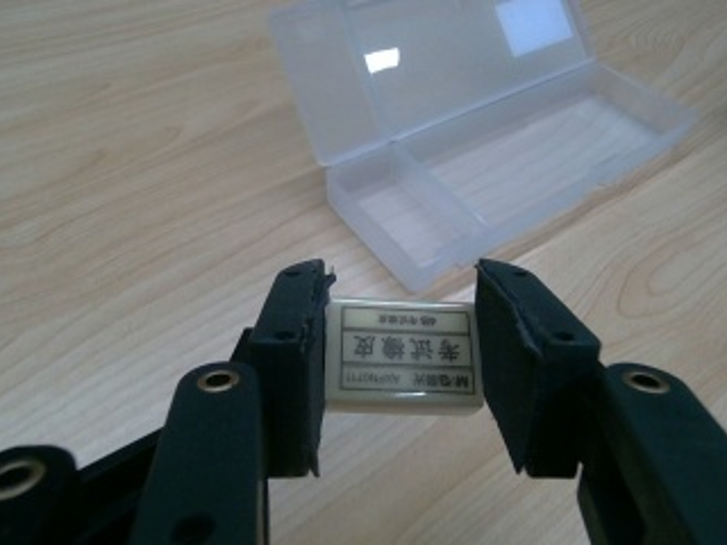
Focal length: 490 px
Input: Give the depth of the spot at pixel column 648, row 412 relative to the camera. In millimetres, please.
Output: 64 mm
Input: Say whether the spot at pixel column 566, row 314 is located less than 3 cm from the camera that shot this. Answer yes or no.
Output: no
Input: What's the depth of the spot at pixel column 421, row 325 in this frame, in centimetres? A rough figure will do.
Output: 11 cm
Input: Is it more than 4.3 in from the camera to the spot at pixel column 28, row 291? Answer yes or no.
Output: yes
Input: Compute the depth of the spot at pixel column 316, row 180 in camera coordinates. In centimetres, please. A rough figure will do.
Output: 26 cm
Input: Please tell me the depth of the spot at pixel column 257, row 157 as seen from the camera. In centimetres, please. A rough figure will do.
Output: 27 cm
